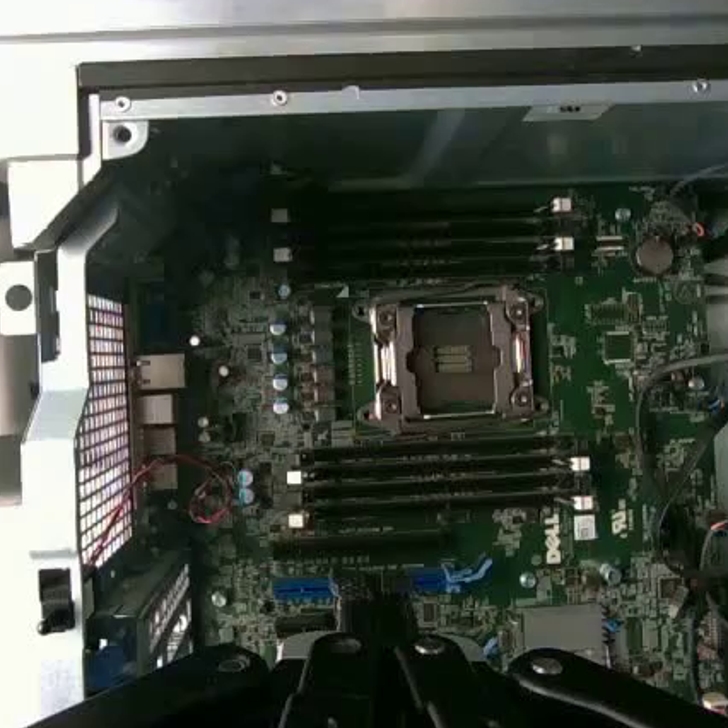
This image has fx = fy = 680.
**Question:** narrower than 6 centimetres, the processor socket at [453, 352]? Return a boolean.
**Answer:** False

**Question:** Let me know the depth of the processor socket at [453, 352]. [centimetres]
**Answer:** 36.4 centimetres

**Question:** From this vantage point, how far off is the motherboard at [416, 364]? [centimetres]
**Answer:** 36.4 centimetres

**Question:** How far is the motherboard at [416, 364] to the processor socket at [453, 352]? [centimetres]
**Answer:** 2.1 centimetres

